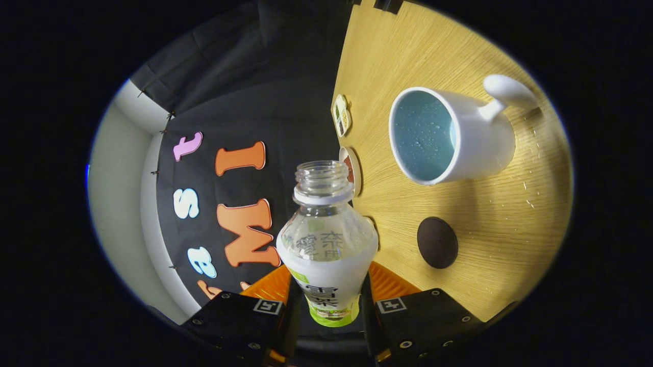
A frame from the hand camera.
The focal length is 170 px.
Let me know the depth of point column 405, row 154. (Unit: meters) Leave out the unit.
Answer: 0.136
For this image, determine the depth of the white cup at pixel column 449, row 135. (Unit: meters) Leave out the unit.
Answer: 0.135
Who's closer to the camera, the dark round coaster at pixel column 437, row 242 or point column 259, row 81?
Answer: dark round coaster at pixel column 437, row 242
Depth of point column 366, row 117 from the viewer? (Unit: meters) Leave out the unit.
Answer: 0.415
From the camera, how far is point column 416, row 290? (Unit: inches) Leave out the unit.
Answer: 3.1
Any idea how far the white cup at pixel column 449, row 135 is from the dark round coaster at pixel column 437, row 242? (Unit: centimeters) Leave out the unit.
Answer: 18.3
